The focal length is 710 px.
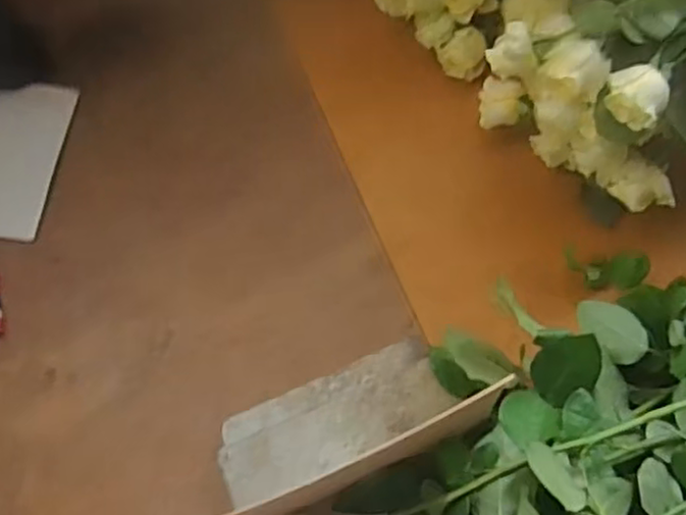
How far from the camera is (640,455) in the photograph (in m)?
0.501

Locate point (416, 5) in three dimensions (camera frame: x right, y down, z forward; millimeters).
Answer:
(75, -247, 694)

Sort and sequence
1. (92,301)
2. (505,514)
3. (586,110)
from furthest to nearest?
(92,301), (586,110), (505,514)

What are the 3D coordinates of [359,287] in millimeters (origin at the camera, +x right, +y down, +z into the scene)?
(19, 28, 677)

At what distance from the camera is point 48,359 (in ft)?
2.259

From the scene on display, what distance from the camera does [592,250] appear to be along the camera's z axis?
0.652 m

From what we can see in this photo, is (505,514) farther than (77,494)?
No

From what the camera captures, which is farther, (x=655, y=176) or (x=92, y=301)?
(x=92, y=301)

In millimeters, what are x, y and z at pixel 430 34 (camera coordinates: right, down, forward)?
(91, -224, 709)

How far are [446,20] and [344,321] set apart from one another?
31.2 cm

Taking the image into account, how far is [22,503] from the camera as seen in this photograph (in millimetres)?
646

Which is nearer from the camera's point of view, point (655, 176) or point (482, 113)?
point (655, 176)

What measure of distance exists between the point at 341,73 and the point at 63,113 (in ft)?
0.966

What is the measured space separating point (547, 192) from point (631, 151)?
8.9 centimetres

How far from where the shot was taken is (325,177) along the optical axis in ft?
2.334

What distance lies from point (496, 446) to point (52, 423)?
1.356ft

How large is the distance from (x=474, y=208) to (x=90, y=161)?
39.5cm

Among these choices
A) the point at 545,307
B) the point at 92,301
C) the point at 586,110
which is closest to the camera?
the point at 586,110

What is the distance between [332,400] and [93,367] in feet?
0.761

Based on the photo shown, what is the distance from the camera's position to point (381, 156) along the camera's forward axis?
2.333ft

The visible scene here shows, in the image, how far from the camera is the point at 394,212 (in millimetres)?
690

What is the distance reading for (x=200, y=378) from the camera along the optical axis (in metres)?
0.671

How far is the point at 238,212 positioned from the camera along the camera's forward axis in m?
0.718
